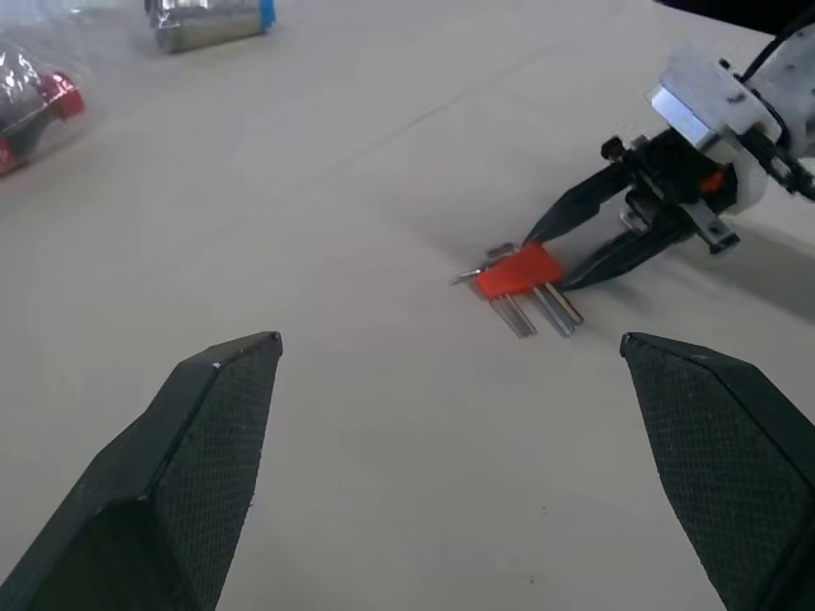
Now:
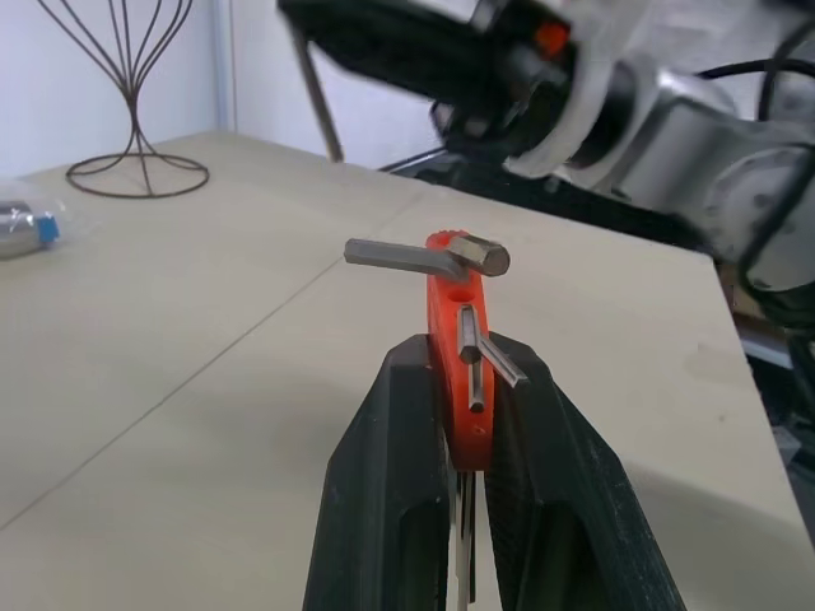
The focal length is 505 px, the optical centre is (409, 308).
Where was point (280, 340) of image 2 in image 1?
[454, 130]
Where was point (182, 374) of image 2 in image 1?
[368, 145]
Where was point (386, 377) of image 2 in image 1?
on the gripper
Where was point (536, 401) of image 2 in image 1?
on the gripper
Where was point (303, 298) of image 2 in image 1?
[480, 98]
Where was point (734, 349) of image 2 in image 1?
out of view
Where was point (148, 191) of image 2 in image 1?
out of view
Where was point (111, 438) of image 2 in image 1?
[311, 182]
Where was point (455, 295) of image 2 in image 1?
moved
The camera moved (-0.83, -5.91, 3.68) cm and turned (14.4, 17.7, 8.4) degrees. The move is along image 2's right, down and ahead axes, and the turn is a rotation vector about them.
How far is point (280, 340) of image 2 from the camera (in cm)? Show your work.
Same point in image 1: (454, 130)
Lens distortion: small
With the camera's turn undone = (454, 130) rotated by (-14.4, -17.7, -8.4) degrees = (281, 268)
Disparity in y = 268 - 340 = -72 px
Pixels from centre = 268 - 308 = -40 px
Depth = (focal length * move down - pixels from centre * move ahead) / disparity = (505 * (-5.91) - (-40) * 3.68) / (-72) = (-2984.55 - (-147.2)) / (-72) = -2837.35 / (-72) = 39.4 cm
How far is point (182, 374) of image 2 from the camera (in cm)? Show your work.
Same point in image 1: (368, 145)
Lens distortion: small
With the camera's turn undone = (368, 145) rotated by (-14.4, -17.7, -8.4) degrees = (192, 290)
Disparity in y = 290 - 374 = -84 px
Pixels from centre = 290 - 308 = -18 px
Depth = (focal length * move down - pixels from centre * move ahead) / disparity = (505 * (-5.91) - (-18) * 3.68) / (-84) = (-2984.55 - (-66.24)) / (-84) = -2918.31 / (-84) = 34.7 cm
